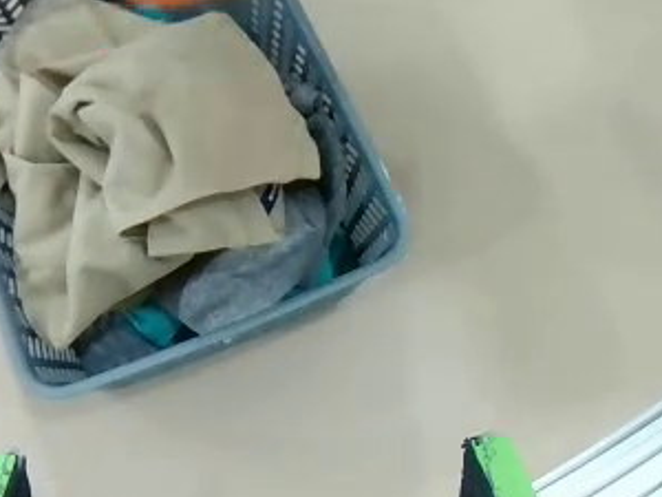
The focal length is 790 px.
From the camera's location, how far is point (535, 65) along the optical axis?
595mm

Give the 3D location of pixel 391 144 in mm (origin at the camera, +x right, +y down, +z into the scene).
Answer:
(45, -74, 572)

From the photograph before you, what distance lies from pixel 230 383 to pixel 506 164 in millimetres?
252

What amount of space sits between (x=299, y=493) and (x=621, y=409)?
0.236 metres

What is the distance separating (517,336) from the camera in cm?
55.0

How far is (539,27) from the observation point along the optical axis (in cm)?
60.3

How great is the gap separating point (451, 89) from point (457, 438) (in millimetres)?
253

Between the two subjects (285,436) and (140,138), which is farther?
(285,436)

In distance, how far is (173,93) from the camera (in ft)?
1.341

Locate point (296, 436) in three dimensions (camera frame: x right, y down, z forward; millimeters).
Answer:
(-21, 126, 523)

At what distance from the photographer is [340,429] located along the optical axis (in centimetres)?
52.7

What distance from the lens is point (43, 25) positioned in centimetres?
49.0

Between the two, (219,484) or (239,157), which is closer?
(239,157)

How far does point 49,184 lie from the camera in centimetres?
41.8

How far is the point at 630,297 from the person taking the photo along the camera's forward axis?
1.845ft

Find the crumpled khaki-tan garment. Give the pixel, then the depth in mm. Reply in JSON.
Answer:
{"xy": [135, 155], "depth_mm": 386}

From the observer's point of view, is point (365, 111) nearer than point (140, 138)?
No

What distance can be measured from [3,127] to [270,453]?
0.272 meters
